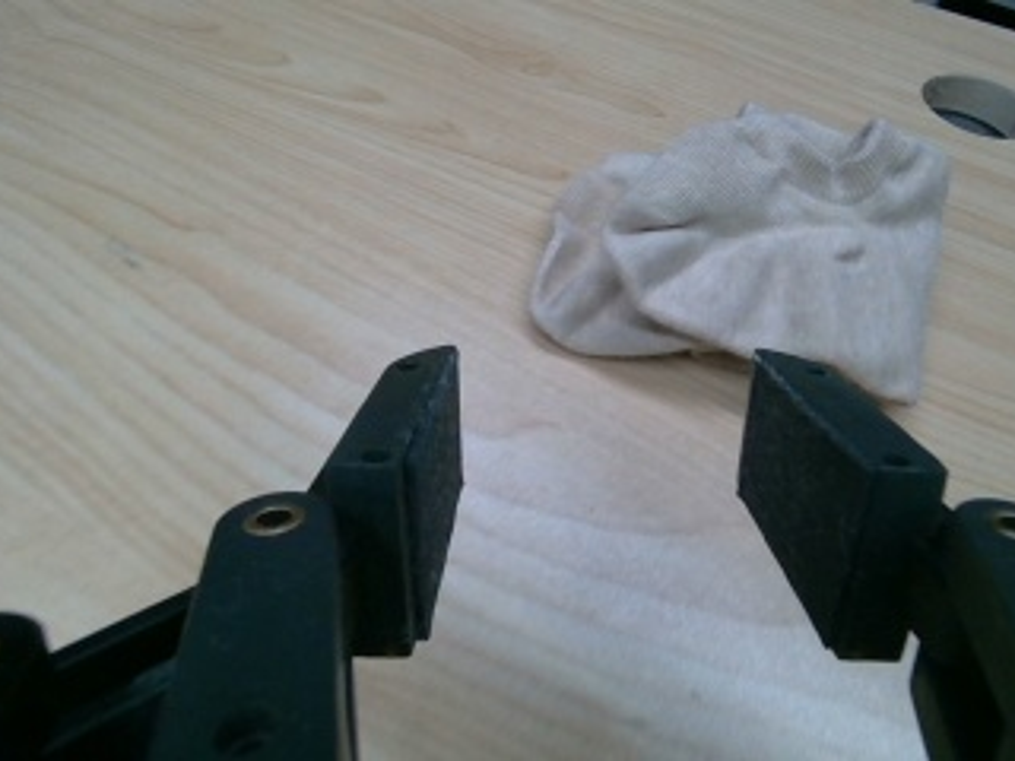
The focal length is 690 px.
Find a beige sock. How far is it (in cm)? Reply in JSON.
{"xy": [756, 245], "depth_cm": 18.9}
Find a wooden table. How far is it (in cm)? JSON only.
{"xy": [115, 239], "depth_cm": 21.6}
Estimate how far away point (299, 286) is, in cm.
20.9
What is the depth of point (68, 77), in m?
0.27
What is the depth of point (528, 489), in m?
0.17
